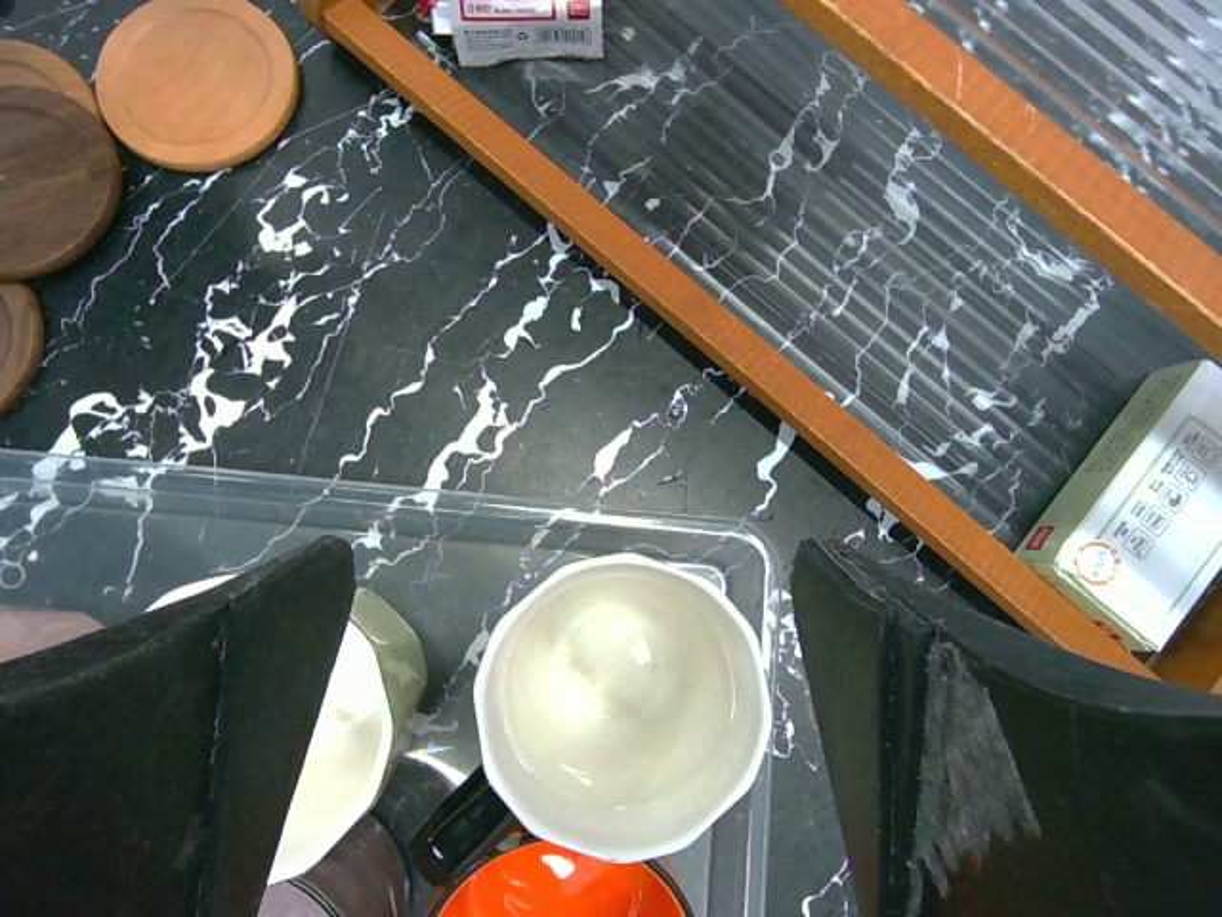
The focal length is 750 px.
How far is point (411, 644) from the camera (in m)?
0.294
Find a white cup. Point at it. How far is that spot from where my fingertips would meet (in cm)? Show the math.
Where the fingertips would meet: pixel (571, 550), depth ≈ 14.9 cm
White cup: pixel (631, 755), depth ≈ 23.0 cm
Forward = object depth - fingertip depth = 23.0 - 14.9 = 8.1 cm
Right of the fingertips ≈ 1.4 cm
Down from the fingertips ≈ 7.2 cm
Total distance = √(forward² + right² + down²) = √(8.1² + 1.4² + 7.2²) = 10.9 cm
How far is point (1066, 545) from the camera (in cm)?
30.2
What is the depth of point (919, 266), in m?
0.357
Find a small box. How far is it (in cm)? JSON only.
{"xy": [1127, 539], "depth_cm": 29.9}
